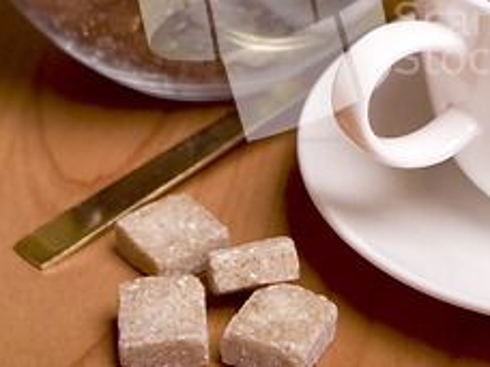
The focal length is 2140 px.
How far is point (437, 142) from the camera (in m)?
0.51
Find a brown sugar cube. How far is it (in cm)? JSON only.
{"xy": [170, 237], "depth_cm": 52.2}
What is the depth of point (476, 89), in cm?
50.2
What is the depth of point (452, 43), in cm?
49.7
